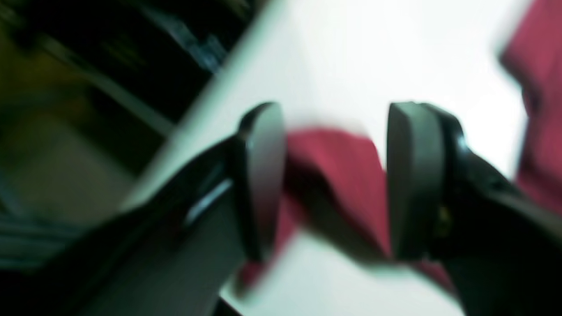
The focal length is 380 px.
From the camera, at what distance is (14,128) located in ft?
4.539

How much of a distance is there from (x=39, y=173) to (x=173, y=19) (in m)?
0.727

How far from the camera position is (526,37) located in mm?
241

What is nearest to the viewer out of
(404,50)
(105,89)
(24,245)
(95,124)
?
(404,50)

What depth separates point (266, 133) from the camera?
0.102 m

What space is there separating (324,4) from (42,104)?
1.351 metres

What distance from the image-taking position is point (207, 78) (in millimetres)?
835

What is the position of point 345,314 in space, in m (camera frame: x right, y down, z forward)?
(0.040, 0.096, 0.232)

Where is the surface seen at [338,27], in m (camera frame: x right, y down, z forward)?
(0.046, -0.103, 0.293)

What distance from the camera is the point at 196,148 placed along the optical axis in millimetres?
298

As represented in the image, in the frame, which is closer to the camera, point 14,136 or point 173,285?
point 173,285

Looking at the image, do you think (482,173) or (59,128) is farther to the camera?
(59,128)

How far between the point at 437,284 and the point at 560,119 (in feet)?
0.442

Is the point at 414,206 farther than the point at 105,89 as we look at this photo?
No

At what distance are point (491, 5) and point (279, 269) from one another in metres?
0.245

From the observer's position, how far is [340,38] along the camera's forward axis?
0.290m

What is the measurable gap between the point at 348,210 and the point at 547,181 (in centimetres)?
12.7

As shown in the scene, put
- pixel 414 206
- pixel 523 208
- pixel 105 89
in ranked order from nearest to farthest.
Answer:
1. pixel 523 208
2. pixel 414 206
3. pixel 105 89

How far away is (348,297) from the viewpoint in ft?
0.769

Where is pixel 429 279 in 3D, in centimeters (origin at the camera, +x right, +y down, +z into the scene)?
(9.2, 7.5, 22.3)

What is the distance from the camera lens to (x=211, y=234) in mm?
85

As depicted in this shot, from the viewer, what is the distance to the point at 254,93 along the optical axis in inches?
11.73

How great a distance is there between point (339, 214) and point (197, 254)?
0.181 m
